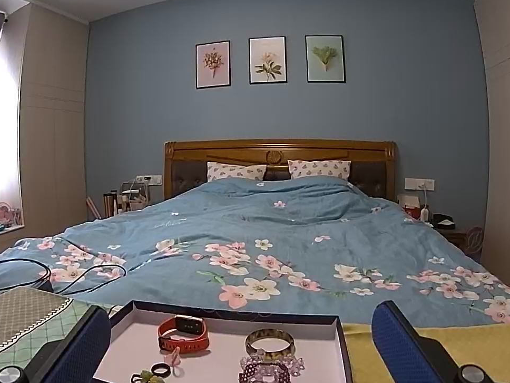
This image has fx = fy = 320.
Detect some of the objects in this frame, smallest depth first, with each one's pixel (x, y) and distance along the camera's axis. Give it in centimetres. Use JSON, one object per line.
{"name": "red fitness tracker", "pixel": [196, 327], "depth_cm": 41.5}
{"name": "wooden bed headboard", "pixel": [373, 166], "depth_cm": 216.5}
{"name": "framed botanical picture", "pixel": [325, 63], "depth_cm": 221.5}
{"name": "white patterned pillow", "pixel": [297, 169], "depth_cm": 221.7}
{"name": "framed botanical picture", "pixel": [267, 58], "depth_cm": 231.7}
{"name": "white patterned pillow", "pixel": [215, 170], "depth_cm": 236.7}
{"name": "framed botanical picture", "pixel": [213, 61], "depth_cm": 242.5}

